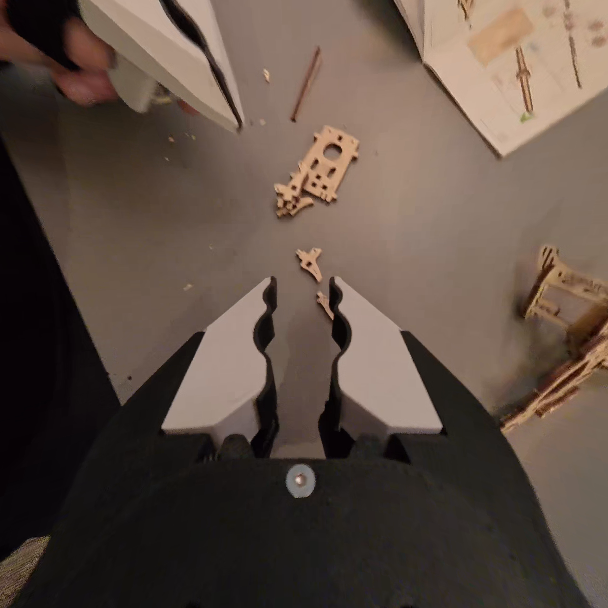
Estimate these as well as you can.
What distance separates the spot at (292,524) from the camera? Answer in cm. Its depth is about 4.4 cm.
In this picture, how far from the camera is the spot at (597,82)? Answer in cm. About 17.1 cm.
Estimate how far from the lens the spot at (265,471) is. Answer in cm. Roughly 5.1 cm.
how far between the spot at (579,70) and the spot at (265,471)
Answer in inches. roughly 11.7 in
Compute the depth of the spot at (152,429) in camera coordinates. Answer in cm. Roughly 6.2 cm.
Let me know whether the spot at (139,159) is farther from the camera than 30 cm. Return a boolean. false
